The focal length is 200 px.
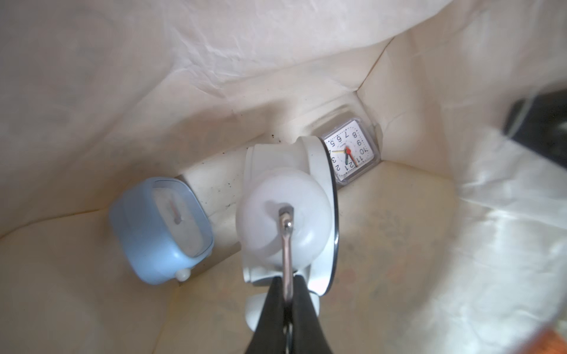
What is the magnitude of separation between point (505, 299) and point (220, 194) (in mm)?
248

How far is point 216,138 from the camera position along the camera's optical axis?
0.764 ft

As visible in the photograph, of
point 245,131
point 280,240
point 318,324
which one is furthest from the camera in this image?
point 245,131

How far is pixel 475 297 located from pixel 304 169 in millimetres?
104

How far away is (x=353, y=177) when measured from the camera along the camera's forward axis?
0.846 ft

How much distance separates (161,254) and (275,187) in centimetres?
14.7

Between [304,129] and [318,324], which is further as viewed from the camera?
[304,129]

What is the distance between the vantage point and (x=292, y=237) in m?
0.095

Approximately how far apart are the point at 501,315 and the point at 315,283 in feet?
0.291

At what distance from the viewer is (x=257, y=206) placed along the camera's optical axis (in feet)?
0.307

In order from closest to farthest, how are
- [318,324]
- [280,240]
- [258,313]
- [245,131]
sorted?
1. [318,324]
2. [280,240]
3. [258,313]
4. [245,131]

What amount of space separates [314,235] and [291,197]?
0.021m

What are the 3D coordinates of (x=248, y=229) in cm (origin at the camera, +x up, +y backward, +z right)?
(-2.4, -9.3, -1.8)

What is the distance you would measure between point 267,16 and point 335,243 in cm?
11.3

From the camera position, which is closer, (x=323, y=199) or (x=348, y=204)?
(x=323, y=199)

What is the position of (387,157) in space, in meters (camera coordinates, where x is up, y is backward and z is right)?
(0.022, -0.258, 0.132)

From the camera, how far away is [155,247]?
0.174m

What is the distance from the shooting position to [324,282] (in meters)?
0.121

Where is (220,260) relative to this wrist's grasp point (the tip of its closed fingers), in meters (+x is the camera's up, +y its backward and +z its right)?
(-0.053, -0.162, -0.085)

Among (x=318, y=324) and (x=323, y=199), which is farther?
(x=323, y=199)

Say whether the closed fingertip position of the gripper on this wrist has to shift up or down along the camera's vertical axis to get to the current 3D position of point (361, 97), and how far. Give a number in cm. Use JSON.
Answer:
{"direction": "up", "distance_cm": 14.3}

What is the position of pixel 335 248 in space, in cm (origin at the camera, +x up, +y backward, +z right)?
(-4.0, -11.6, 2.8)

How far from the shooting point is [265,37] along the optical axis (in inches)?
3.82

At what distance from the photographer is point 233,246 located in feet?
0.841

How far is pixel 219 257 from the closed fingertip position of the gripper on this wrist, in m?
0.190

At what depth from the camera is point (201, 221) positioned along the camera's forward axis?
0.245m

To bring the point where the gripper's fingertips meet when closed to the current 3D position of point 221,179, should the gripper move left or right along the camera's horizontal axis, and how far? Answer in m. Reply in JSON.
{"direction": "left", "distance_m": 0.083}
